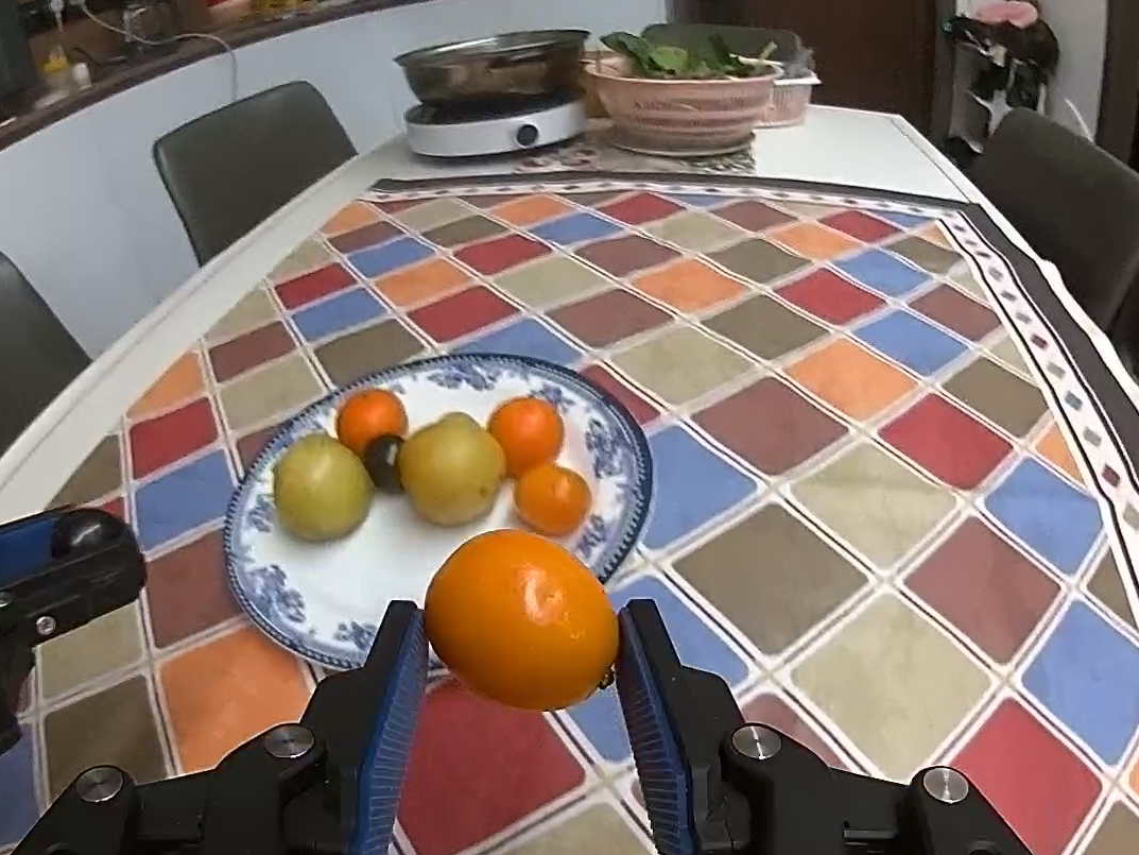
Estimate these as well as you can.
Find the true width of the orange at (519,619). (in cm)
3.6 centimeters
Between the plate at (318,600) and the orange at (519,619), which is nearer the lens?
The orange
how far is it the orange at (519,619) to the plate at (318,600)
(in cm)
19.7 centimeters
